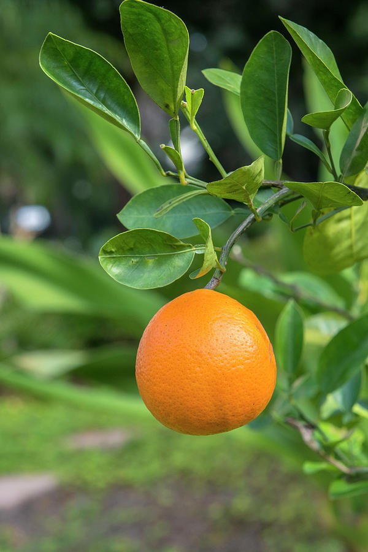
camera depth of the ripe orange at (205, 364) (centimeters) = 37.2
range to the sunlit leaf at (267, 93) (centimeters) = 43.0
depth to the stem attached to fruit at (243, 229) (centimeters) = 37.4
